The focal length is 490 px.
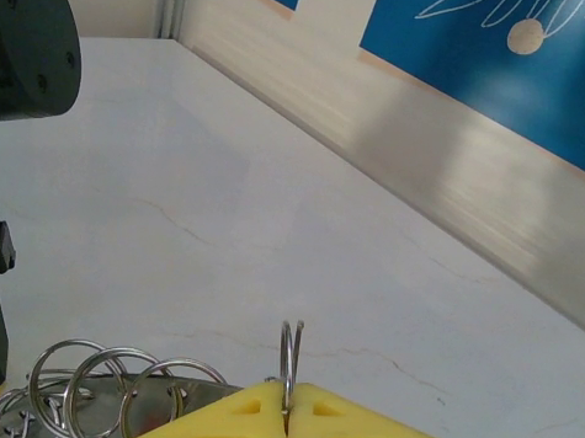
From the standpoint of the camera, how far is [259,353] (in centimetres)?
34.1

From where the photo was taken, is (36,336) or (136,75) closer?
(36,336)

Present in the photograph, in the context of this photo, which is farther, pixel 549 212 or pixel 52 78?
pixel 549 212

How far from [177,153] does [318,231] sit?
0.592 ft

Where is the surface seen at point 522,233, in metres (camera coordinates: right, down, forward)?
(0.257, 0.016, 0.543)

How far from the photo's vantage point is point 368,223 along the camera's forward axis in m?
0.536

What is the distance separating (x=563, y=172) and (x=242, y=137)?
0.365 m

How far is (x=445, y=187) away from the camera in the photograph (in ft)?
1.949

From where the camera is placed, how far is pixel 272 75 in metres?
0.747

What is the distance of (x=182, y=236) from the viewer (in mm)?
421

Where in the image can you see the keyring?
[76, 412]

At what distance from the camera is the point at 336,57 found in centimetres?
66.3

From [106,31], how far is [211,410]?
86.9 cm

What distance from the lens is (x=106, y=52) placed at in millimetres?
706

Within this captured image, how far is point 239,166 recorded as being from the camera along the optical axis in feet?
1.807

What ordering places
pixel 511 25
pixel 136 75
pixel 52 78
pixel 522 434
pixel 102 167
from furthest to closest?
pixel 136 75
pixel 511 25
pixel 102 167
pixel 522 434
pixel 52 78

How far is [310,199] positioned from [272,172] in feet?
0.193

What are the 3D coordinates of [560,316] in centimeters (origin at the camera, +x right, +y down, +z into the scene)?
(27.7, 10.1, 49.8)
